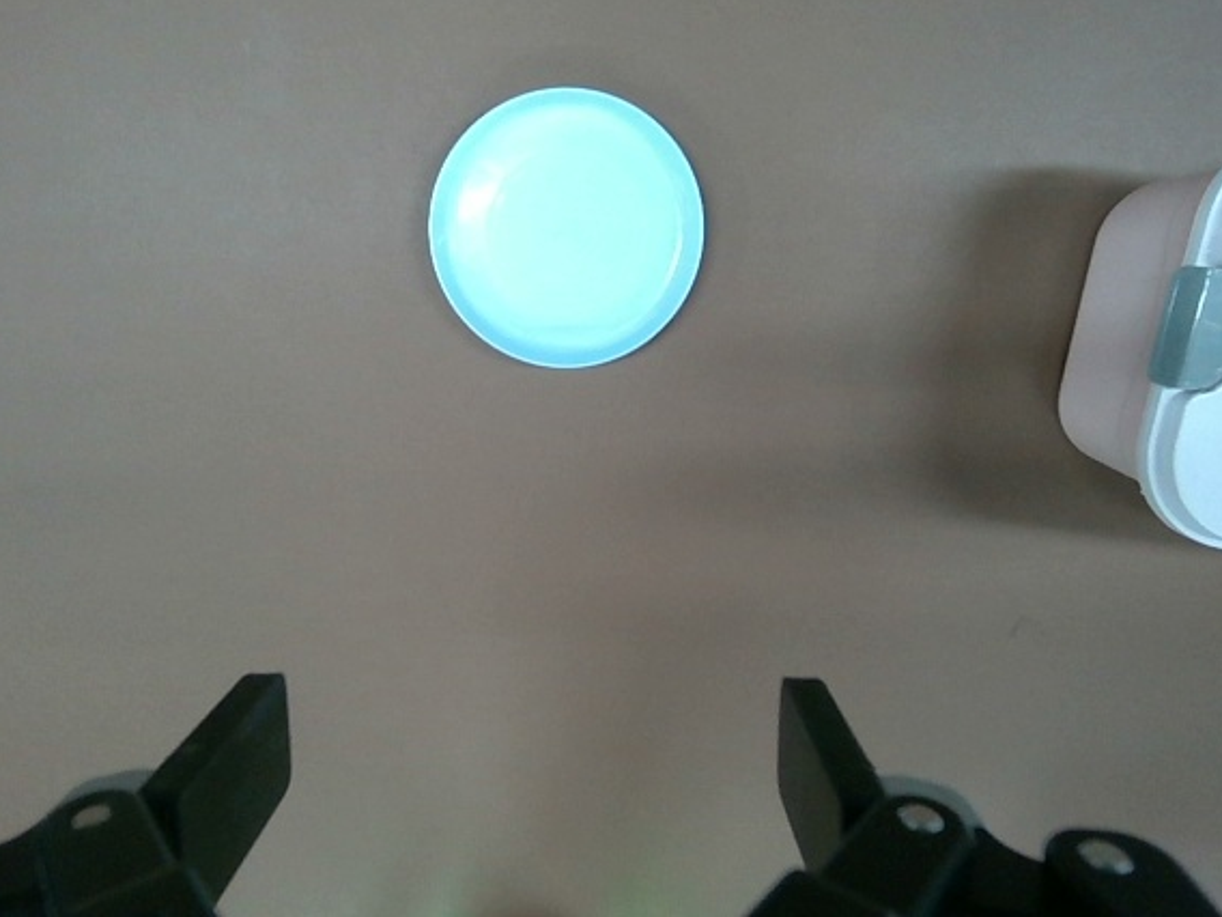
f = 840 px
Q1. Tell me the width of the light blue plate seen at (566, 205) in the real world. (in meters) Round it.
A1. 0.19 m

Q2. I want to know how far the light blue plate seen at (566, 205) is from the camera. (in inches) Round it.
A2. 23 in

